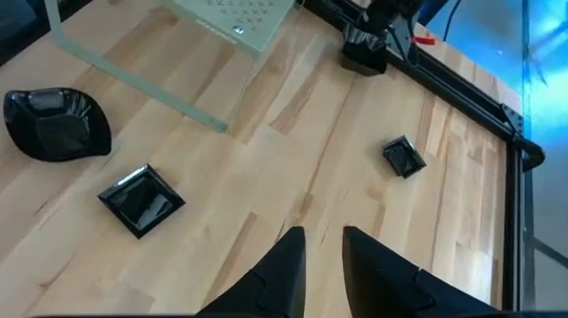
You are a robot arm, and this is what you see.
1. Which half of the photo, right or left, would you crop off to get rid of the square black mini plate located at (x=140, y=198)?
left
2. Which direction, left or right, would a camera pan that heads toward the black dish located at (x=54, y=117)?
left
